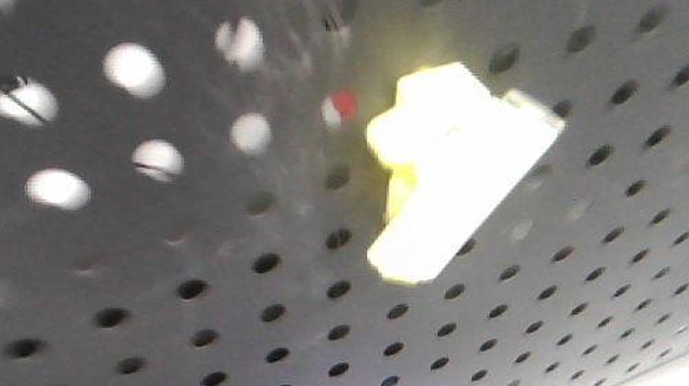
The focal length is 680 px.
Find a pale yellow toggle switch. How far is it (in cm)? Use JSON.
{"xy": [450, 160], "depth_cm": 12.7}
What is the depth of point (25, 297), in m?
0.131
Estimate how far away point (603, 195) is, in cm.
18.5
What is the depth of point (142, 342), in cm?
15.2
